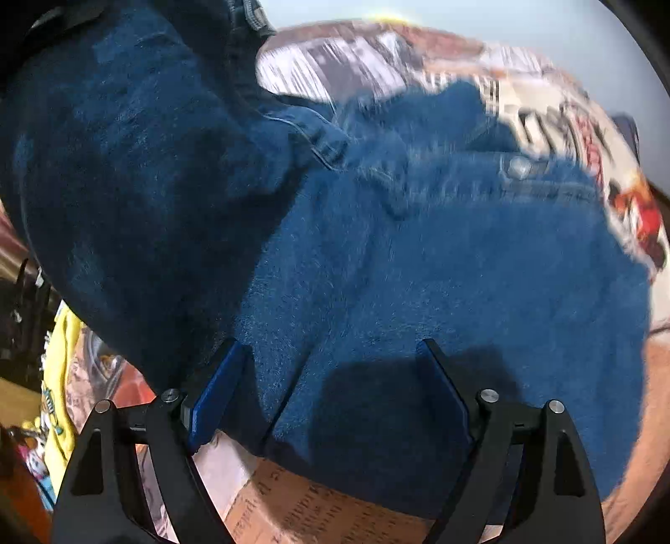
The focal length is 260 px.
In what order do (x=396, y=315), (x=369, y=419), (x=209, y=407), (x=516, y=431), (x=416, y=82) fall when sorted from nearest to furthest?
(x=516, y=431) → (x=209, y=407) → (x=369, y=419) → (x=396, y=315) → (x=416, y=82)

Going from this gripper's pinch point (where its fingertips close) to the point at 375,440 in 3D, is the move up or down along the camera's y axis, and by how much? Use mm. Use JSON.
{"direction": "down", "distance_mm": 34}

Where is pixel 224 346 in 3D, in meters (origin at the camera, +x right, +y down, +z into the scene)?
(-0.043, 0.029, 0.099)

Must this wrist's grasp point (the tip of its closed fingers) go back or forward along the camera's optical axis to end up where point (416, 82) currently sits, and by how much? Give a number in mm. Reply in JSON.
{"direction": "forward", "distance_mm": 146}

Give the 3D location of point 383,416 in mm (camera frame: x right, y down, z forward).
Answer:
(25, 61, 100)

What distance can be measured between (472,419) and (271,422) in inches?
3.43

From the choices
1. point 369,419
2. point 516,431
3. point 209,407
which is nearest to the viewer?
point 516,431

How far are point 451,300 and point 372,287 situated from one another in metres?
0.043

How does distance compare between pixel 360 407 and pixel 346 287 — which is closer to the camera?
pixel 360 407

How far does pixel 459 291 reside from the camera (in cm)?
12.2

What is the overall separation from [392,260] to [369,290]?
22mm

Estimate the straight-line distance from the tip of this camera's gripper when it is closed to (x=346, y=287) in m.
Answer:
0.033

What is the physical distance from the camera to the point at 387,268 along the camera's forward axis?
13.9 cm

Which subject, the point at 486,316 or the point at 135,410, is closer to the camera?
the point at 135,410

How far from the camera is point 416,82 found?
0.275m

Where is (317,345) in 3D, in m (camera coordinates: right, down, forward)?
(-0.005, 0.033, 0.122)

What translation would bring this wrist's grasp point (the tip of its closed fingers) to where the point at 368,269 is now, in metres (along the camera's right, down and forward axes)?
(0.022, -0.041, 0.010)

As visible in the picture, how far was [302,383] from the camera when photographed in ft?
0.372

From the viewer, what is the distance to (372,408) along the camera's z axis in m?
0.103

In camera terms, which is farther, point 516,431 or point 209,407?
point 209,407

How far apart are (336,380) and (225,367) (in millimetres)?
51

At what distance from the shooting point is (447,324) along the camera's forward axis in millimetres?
116

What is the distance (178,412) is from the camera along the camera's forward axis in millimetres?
64

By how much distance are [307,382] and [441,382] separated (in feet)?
0.200

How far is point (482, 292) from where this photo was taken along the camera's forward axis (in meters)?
0.117

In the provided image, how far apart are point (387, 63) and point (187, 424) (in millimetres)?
446

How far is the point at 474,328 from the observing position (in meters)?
0.110
